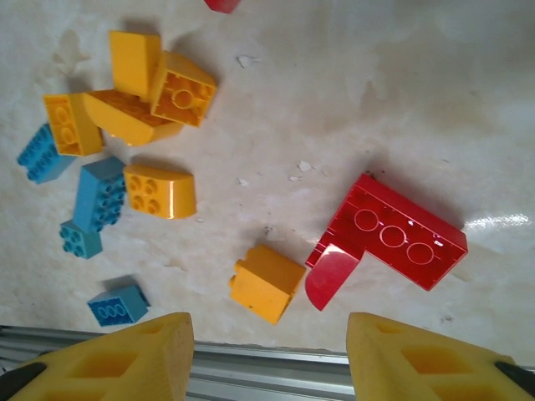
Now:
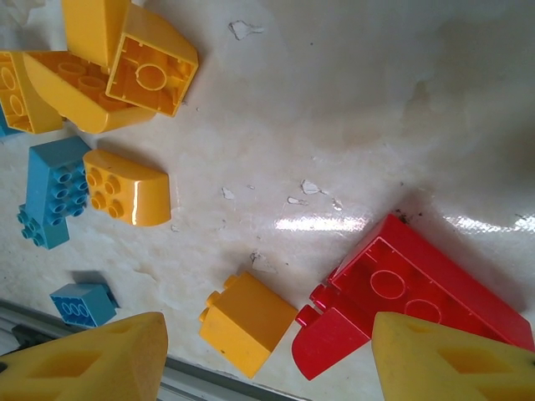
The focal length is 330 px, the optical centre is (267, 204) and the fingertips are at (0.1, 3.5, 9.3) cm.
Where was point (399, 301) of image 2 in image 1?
[375, 231]
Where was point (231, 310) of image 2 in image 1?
[255, 269]
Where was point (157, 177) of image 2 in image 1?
[186, 177]
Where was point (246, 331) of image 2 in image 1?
[268, 282]
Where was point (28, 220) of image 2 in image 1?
[69, 234]
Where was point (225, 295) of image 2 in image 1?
[248, 260]
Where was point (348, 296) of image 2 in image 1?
[340, 234]
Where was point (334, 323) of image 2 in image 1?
[333, 255]
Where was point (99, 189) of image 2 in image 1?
[138, 193]
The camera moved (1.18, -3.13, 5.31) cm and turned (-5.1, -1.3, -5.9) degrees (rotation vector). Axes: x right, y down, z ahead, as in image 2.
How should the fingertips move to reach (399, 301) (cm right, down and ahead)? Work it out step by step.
Same point in image 1: (375, 231)
Lens distortion: small
Corrected for the turn = (375, 231) rotated by (5.1, 1.3, 5.9) degrees = (381, 213)
Parallax in y = 213 - 301 = -88 px
Pixels from centre = 213 - 204 = 9 px
Depth = (focal length × move down - pixels from centre × move ahead) / parallax = (330 × (-3.13) - 9 × 5.31) / (-88) = (-1032.9 - 47.79) / (-88) = -1080.69 / (-88) = 12.3 cm
Right of the camera = (x - centre x) × depth / focal length = (399 - 267) × 12.3 / 330 = 4.9 cm
Down from the camera = (y - centre y) × depth / focal length = (301 - 204) × 12.3 / 330 = 3.6 cm
From the fingertips = (right, down, depth) - fingertips = (4.9, 3.6, 12.3) - (0.1, 3.5, 9.3) = (4.8, 0.1, 3.0) cm
Is that point where the fingertips would close? no
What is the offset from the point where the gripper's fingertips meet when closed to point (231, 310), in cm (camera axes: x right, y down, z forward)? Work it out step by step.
Same point in image 1: (255, 269)
Lens distortion: small
Corrected for the turn = (255, 269) rotated by (5.1, 1.3, 5.9) degrees = (258, 238)
Parallax in y = 238 - 310 = -72 px
Pixels from centre = 238 - 204 = 34 px
Depth = (focal length × move down - pixels from centre × move ahead) / parallax = (330 × (-3.13) - 34 × 5.31) / (-72) = (-1032.9 - 180.54) / (-72) = -1213.44 / (-72) = 16.9 cm
Right of the camera = (x - centre x) × depth / focal length = (231 - 267) × 16.9 / 330 = -1.8 cm
Down from the camera = (y - centre y) × depth / focal length = (310 - 204) × 16.9 / 330 = 5.4 cm
From the fingertips = (right, down, depth) - fingertips = (-1.8, 5.4, 16.9) - (0.1, 3.5, 9.3) = (-1.9, 1.9, 7.6) cm
Is that point where the fingertips would close? no
